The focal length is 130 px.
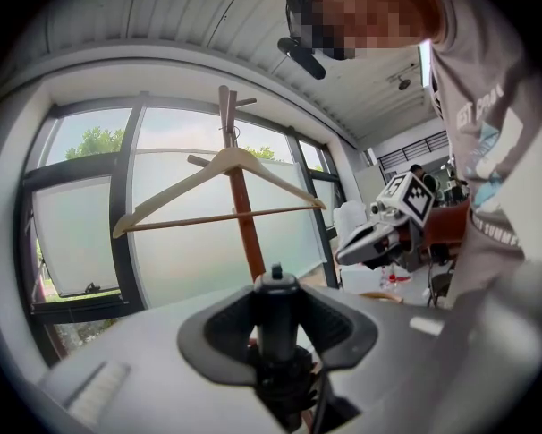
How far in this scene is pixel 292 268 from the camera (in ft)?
4.093

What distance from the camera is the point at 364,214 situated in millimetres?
934

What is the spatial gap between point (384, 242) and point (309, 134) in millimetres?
2269

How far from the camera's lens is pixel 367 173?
179.1 centimetres

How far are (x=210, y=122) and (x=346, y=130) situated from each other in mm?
2705

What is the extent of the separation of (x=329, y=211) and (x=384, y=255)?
1835 millimetres

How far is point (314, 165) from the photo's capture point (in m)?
2.019

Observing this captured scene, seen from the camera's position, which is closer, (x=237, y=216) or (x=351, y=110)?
(x=237, y=216)

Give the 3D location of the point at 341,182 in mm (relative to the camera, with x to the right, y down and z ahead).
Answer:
(1235, -619, 2180)

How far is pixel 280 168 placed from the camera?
57.07 inches

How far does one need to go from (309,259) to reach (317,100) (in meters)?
2.213

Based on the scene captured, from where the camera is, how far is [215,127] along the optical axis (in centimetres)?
110.7

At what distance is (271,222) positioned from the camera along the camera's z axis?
1.221 metres

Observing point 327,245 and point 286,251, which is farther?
point 327,245

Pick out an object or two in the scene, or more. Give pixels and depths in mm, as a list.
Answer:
- umbrella [276,311]: 93 mm

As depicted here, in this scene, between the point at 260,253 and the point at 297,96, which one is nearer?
the point at 260,253

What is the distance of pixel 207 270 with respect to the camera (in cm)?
82.3

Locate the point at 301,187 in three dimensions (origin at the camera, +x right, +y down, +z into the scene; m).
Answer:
(0.376, -0.361, 1.599)
